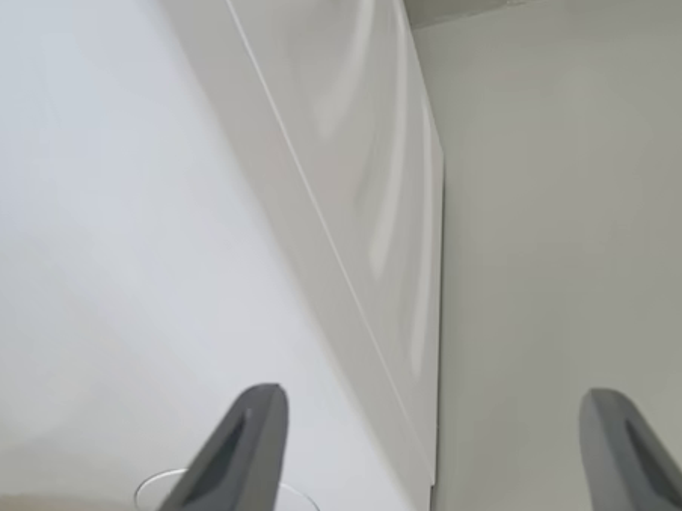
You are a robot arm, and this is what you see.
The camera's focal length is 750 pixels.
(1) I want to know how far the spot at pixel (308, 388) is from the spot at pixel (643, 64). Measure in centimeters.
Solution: 56.9
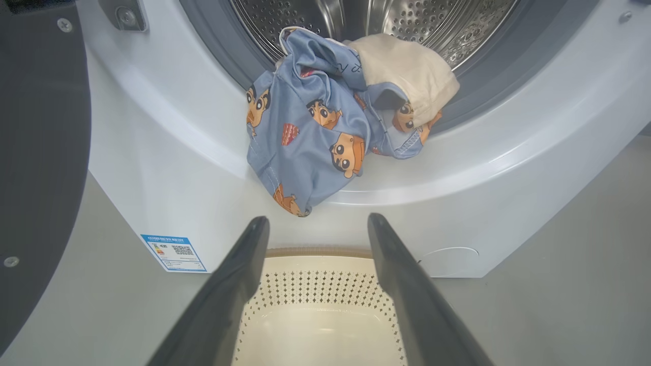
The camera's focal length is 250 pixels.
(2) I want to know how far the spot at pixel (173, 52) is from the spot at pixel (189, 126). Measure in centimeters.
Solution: 7.0
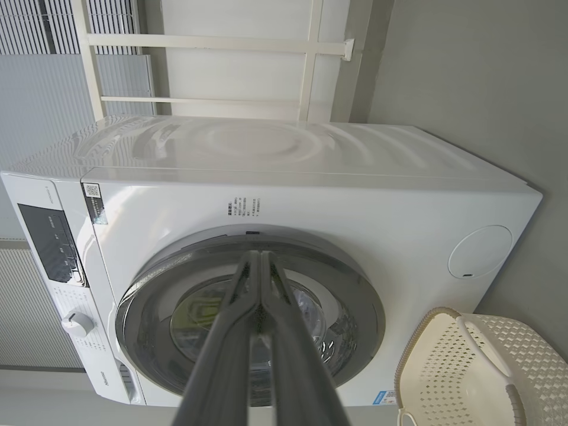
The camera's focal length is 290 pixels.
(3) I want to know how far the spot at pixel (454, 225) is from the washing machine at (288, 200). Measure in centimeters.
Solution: 26.2
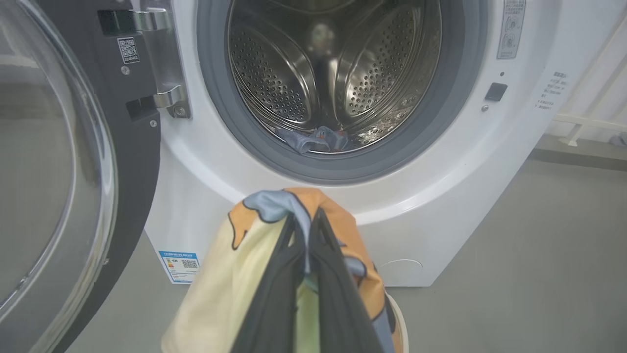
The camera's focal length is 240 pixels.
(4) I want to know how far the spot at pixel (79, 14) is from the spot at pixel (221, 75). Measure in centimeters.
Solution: 12.2
